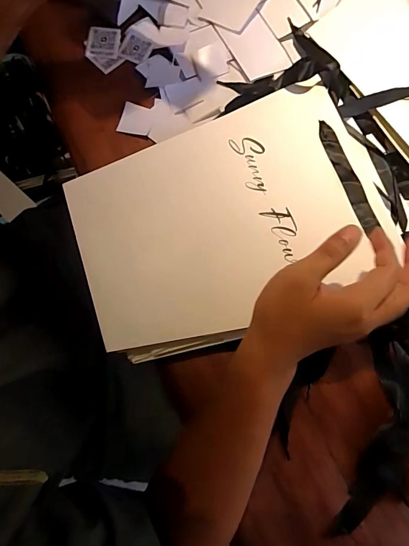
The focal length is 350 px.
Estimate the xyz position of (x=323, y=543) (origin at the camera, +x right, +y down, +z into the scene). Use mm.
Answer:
(125, 285, 365)

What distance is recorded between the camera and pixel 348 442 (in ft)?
1.308

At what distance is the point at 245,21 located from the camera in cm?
50.9

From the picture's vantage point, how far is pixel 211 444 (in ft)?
1.105

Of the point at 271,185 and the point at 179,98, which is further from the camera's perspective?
the point at 179,98

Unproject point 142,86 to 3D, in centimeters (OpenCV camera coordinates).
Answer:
(-8.6, -26.1, 48.4)

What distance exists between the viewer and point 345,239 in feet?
0.934

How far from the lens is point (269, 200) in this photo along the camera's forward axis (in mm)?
402

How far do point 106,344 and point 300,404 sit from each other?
23.3 cm

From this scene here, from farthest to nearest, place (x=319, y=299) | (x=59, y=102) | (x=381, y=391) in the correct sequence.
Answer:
(x=59, y=102) > (x=381, y=391) > (x=319, y=299)

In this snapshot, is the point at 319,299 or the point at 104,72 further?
the point at 104,72

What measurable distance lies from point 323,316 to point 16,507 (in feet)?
0.896

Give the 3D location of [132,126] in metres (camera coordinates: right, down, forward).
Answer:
(-0.098, -0.199, 0.470)

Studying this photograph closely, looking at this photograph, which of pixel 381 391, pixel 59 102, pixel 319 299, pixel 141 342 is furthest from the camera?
pixel 59 102

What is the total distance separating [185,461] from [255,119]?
1.276 ft

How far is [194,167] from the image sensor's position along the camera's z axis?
0.413 meters

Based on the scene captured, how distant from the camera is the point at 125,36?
50.7cm

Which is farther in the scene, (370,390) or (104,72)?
(104,72)

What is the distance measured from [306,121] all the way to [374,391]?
1.079ft

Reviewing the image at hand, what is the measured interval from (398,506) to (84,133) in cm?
60.6

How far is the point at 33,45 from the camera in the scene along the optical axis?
49.1 centimetres

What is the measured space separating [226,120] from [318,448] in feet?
1.317

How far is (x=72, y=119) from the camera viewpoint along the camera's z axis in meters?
0.488
